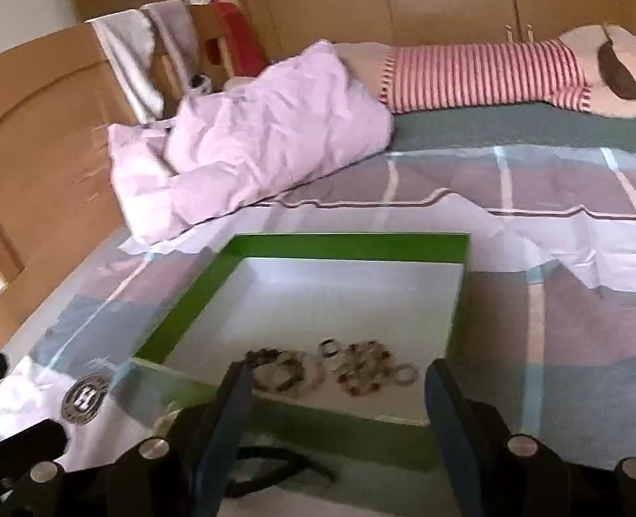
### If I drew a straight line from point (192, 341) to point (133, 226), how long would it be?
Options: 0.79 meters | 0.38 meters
0.38 meters

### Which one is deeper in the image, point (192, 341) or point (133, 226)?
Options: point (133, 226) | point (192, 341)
point (133, 226)

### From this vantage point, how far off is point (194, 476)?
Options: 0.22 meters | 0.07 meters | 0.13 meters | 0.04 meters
0.07 meters

